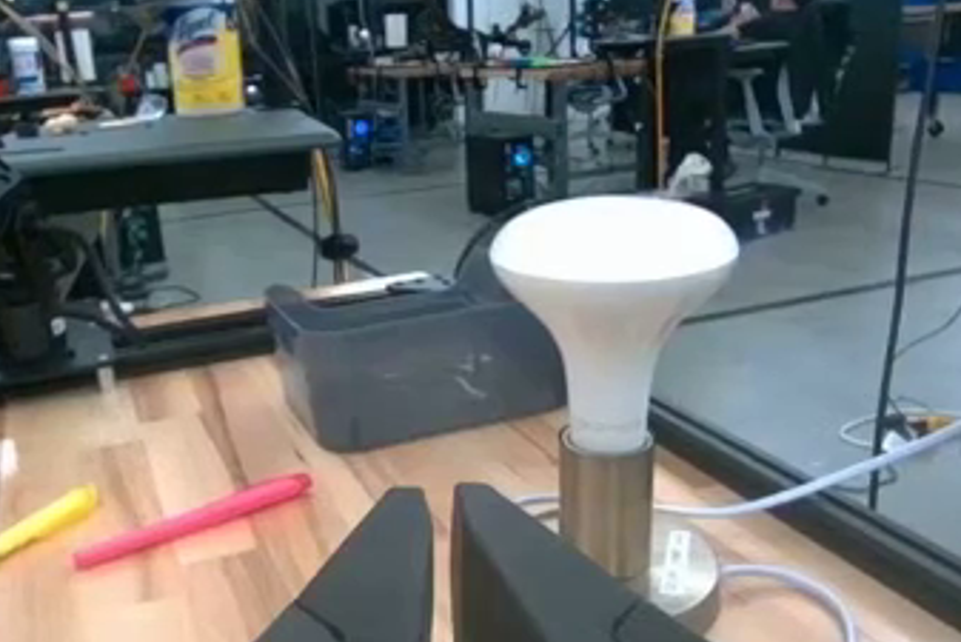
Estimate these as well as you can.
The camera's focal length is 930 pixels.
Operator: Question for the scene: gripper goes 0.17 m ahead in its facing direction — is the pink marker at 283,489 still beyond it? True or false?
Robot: true
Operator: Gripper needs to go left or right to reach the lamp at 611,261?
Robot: right
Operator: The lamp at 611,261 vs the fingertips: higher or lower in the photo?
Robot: higher
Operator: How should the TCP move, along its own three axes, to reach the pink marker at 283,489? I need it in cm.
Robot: 5.1 left, 19.5 down, 37.1 forward
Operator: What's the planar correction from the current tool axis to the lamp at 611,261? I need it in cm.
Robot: 8.3 right, 2.7 down
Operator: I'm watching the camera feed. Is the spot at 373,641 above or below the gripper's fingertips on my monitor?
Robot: below
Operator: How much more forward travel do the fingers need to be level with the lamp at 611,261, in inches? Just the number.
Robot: 9.1
